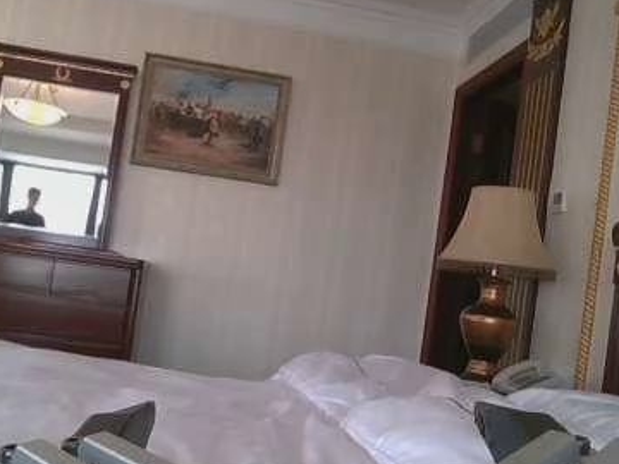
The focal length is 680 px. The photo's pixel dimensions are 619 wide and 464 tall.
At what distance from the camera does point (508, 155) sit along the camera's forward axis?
11.887 ft

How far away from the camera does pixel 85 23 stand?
356.1cm

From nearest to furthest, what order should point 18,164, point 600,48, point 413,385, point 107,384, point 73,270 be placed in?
point 107,384
point 413,385
point 600,48
point 73,270
point 18,164

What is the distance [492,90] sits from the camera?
3508mm

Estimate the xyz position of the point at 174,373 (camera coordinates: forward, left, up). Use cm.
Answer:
(158.3, 32.3, -33.8)

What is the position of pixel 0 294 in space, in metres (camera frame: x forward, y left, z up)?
(2.955, 1.386, -0.281)

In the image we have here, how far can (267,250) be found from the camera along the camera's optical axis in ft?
12.007

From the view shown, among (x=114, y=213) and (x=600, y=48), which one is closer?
(x=600, y=48)

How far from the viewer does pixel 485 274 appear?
100.64 inches

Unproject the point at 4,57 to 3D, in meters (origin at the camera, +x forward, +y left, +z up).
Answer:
(3.399, 1.556, 0.890)

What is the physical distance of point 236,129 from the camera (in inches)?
143.96

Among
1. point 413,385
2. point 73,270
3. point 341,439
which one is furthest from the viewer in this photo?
point 73,270

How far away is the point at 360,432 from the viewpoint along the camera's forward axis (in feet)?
3.400

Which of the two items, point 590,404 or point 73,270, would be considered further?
point 73,270

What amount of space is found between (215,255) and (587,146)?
1.938m

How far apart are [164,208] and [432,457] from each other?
296.1 centimetres

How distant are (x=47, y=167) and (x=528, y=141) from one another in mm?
2345

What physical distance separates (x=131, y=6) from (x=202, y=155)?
882 mm

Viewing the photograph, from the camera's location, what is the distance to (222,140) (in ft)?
11.943

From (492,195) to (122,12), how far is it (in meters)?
2.249

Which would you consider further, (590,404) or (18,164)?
(18,164)

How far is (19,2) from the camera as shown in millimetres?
3507

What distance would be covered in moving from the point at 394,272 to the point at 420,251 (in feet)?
0.618
